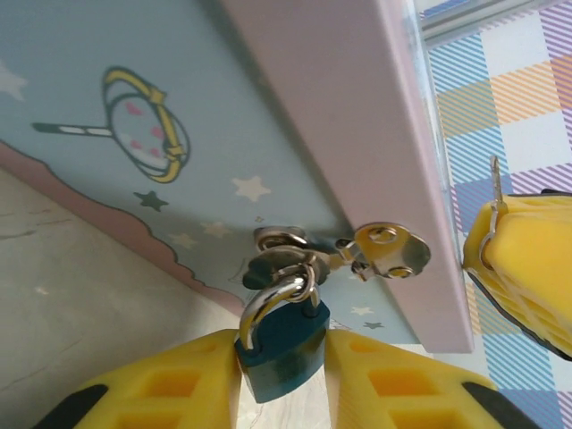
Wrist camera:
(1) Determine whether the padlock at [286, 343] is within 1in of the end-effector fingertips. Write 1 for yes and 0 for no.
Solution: 1
